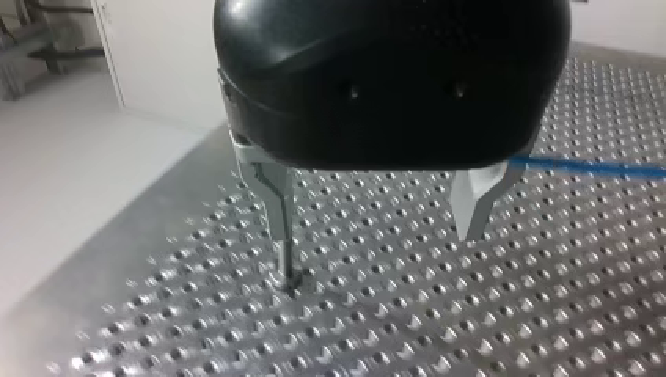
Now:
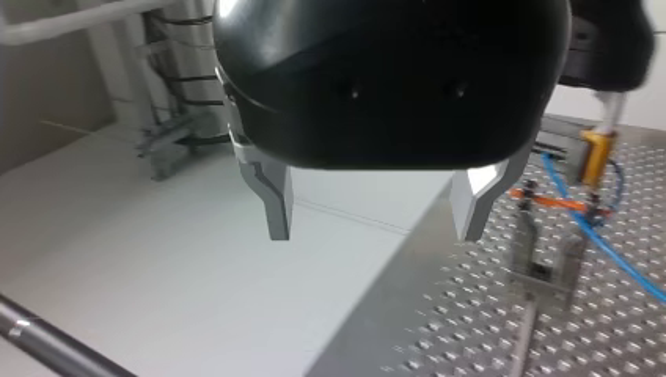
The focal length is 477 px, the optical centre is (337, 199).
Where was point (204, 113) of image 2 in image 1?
[64, 23]
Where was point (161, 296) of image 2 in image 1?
[15, 223]
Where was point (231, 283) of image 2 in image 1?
[98, 208]
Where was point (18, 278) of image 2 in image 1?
out of view
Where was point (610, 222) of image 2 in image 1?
hidden
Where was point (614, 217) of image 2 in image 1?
hidden
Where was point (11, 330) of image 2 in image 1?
out of view
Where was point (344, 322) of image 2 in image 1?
[139, 199]
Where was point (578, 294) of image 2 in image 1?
hidden
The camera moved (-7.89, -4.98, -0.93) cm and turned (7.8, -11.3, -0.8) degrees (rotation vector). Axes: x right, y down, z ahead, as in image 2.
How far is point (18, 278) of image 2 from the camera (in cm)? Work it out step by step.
Same point in image 1: out of view, so can't triangulate
Estimated depth ≈ 155.1 cm
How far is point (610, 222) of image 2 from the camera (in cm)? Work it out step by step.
Same point in image 1: hidden, so can't triangulate
Estimated depth ≈ 47.2 cm
